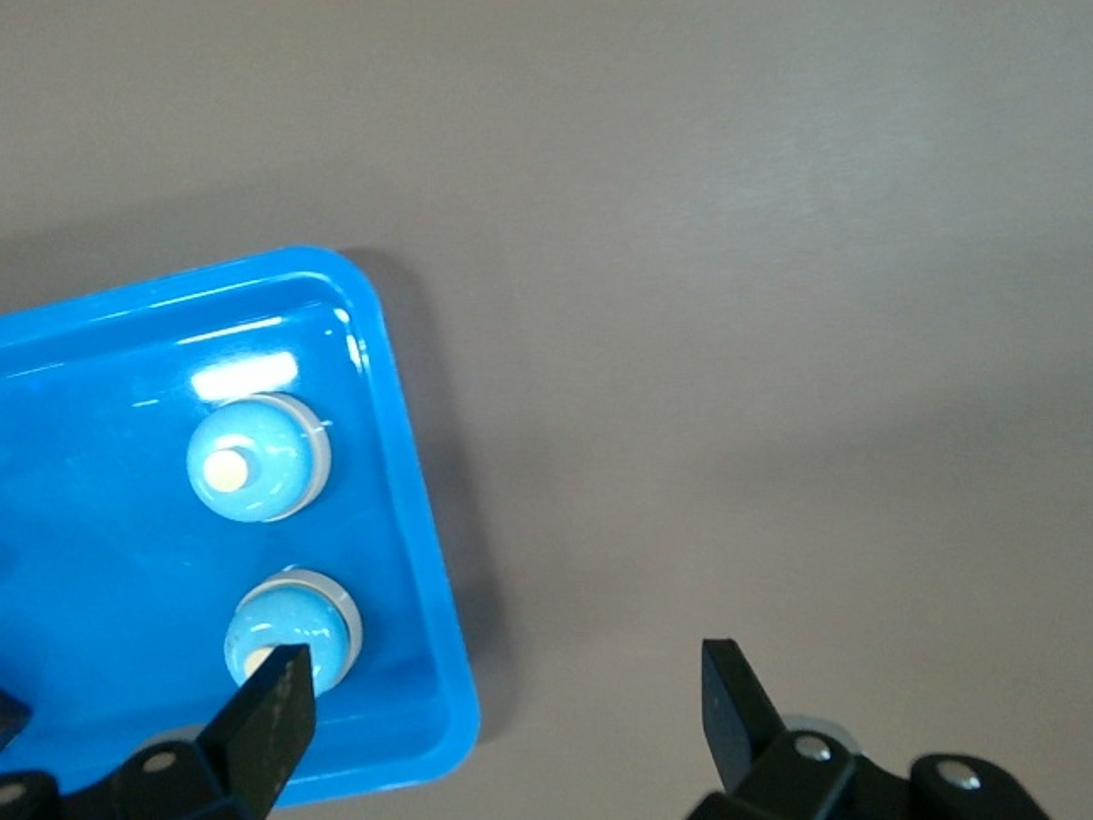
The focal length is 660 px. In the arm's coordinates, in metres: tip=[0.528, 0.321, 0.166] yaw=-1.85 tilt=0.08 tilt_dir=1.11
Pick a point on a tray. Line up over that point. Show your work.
Tray: pixel (419, 564)
Going straight down, the gripper lands at: (551, 496)
Gap right in the image ~ -0.060 m
Gap up in the image ~ -0.026 m
Image right, in the arm's axes = (cos(yaw), sin(yaw)) = (cos(-1.85), sin(-1.85)) = (-0.276, -0.961)
Image up, in the arm's axes = (-sin(yaw), cos(yaw)) = (0.961, -0.276)
Move = gap right * image right + gap up * image up = -0.060 * (-0.276, -0.961) + (-0.026) * (0.961, -0.276) = (-0.008, 0.065) m
Target = tip + move = (0.528, 0.321) + (-0.008, 0.065) = (0.520, 0.386) m
Distance to move = sqrt((-0.008)**2 + 0.065**2) = 0.065 m
Lined up before moving (within 0.02 m)? 0.065 >= 0.02, so no
